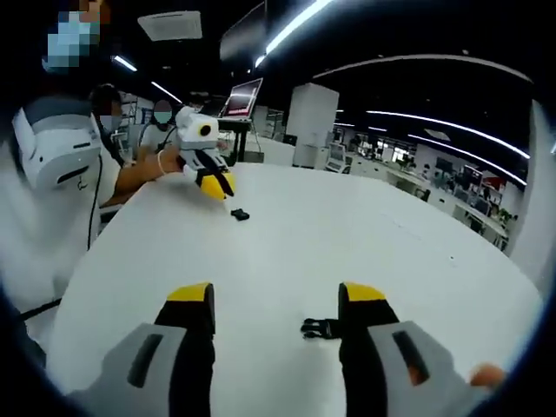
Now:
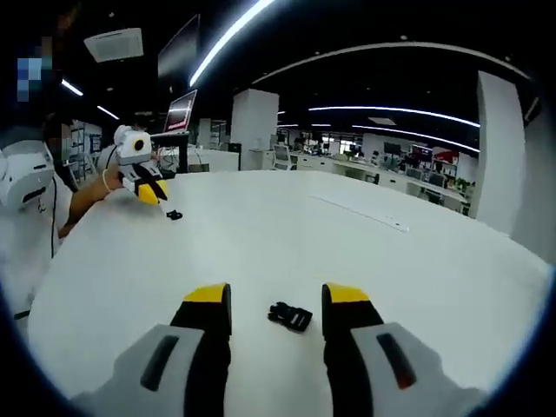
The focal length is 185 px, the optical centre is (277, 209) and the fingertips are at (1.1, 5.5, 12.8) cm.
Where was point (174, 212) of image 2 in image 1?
[239, 211]
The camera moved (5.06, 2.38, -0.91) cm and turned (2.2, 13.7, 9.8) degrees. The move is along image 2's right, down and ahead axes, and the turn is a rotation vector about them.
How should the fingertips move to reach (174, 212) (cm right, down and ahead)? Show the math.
Same point in image 1: (239, 211)
Lens distortion: too large to triangulate
Depth ≈ 29.0 cm
Right of the camera ≈ -18.2 cm
Down from the camera ≈ 0.5 cm
From the fingertips = (right, down, depth) - fingertips = (-18.2, 0.5, 29.0) - (1.1, 5.5, 12.8) = (-19.3, -5.0, 16.2) cm
Between the fingers? no
